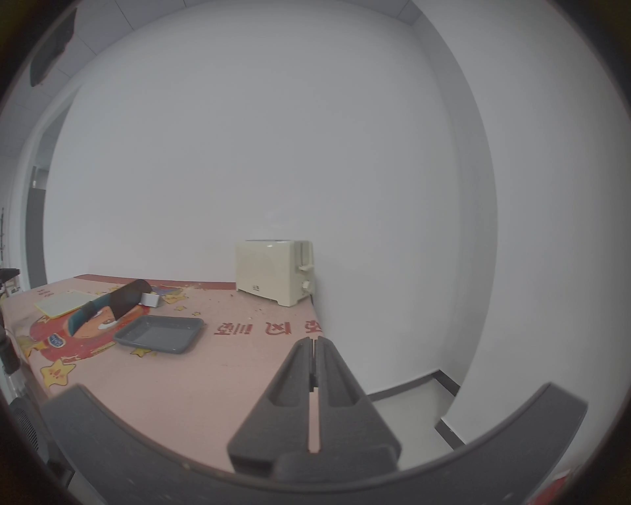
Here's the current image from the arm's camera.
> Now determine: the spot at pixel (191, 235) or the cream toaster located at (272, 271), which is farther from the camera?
spot at pixel (191, 235)
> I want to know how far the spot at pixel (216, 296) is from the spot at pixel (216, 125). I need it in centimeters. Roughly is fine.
66
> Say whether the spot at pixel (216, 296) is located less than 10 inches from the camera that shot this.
no
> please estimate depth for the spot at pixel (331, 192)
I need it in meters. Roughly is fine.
0.64
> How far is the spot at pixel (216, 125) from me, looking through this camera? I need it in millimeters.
531
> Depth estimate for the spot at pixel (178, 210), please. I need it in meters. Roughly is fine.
0.55
